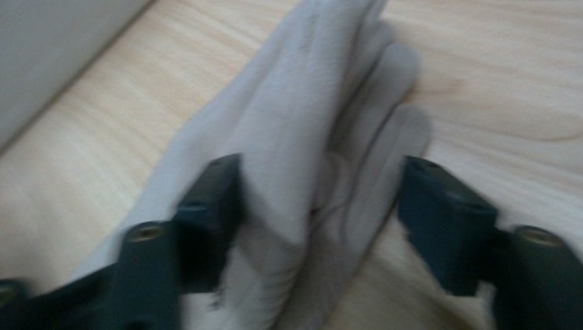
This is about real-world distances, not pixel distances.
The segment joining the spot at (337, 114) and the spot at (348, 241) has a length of 4.5 cm.
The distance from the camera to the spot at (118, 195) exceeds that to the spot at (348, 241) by 6.4 cm.
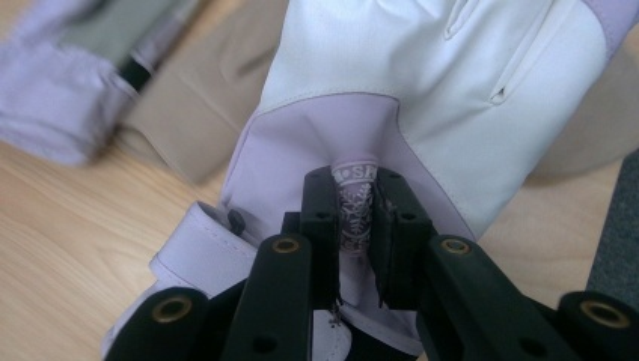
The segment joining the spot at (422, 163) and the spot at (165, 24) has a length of 21.9 cm.
